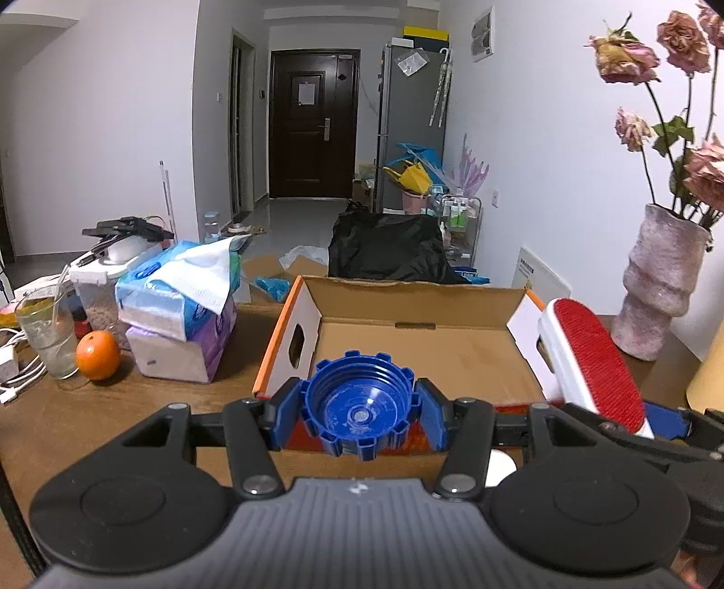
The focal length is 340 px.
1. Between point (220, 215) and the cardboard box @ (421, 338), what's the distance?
Approximately 9.6 feet.
